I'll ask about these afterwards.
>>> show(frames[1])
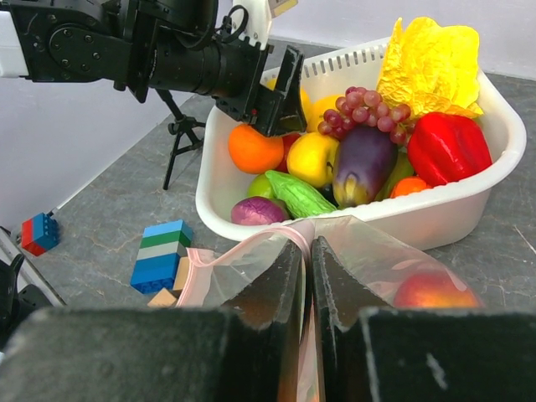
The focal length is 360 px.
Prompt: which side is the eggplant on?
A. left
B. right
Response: B.

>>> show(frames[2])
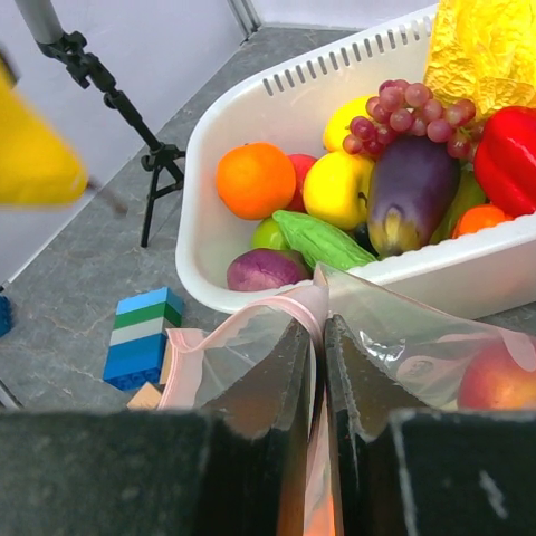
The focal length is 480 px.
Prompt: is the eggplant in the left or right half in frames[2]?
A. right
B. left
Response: A.

